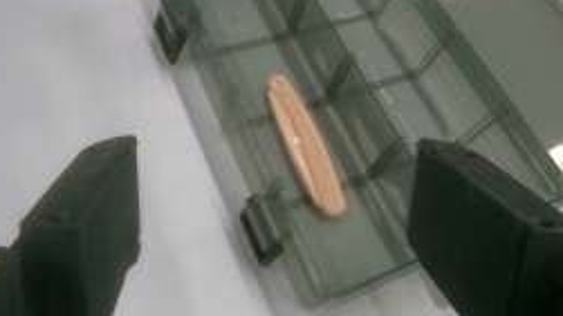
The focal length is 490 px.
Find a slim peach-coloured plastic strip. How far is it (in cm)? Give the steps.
Position in the image: (308, 153)
Edges: (274, 75), (335, 217)
Apparent span = sqrt((335 - 274)**2 + (217 - 75)**2) = 155 px
Physical span ~ 8.2 cm
Depth = focal length * physical span / apparent span = 490 * 8.2 / 155 = 25.9 cm
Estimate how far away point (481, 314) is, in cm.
7.4
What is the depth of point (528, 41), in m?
0.31
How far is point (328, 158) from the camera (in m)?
0.24
